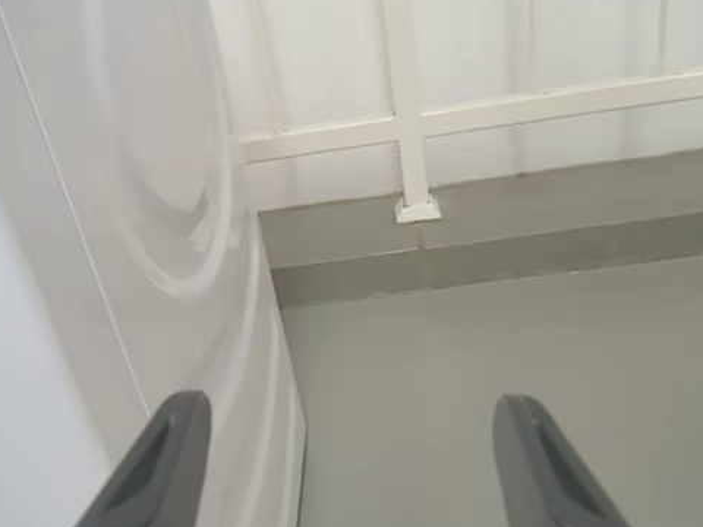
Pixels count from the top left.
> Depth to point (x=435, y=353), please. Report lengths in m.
0.994
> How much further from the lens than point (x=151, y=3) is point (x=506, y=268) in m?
0.668
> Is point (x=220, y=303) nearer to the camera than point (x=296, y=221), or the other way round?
point (x=220, y=303)
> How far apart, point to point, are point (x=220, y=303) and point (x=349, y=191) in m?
0.804
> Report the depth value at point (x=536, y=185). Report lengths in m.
1.319
